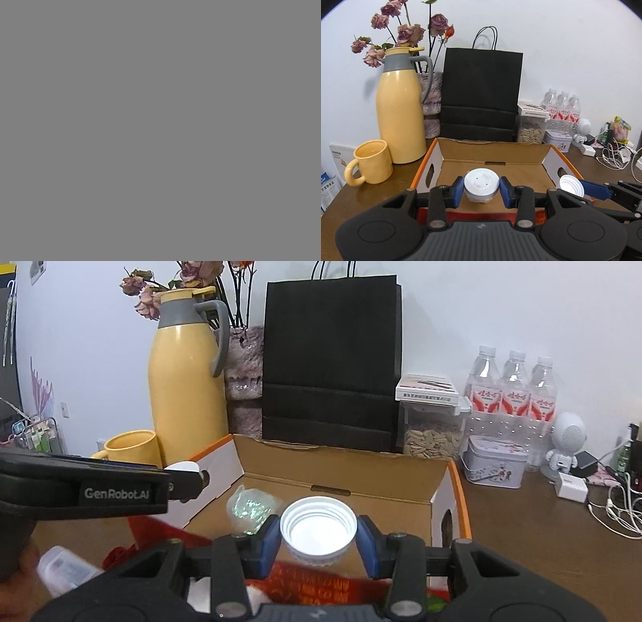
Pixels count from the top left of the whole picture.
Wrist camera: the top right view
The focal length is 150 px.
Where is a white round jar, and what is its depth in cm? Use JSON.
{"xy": [481, 186], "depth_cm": 14.9}
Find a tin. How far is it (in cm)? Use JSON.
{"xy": [557, 140], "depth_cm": 50.2}
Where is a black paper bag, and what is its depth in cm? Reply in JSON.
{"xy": [480, 94], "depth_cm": 46.5}
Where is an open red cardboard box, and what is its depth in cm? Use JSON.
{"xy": [493, 159], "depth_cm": 41.6}
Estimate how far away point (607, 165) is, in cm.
44.9
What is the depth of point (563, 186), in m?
0.164
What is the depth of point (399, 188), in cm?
29.3
